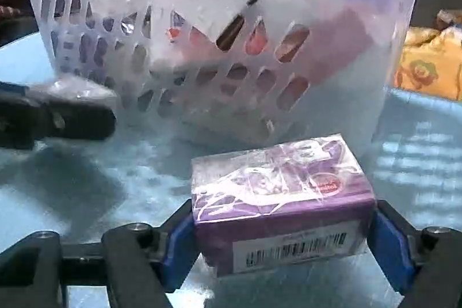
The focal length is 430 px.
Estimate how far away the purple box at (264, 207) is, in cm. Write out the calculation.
Physical size ≈ 5.0 cm
Edges: (194, 219), (371, 189)
Apparent size = √((371 - 194)² + (219 - 189)²) = 180 px
Depth = focal length × physical size / apparent size = 430 × 5.0 / 180 = 11.9 cm
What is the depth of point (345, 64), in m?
0.202
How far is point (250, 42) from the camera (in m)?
0.206
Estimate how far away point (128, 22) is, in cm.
23.0
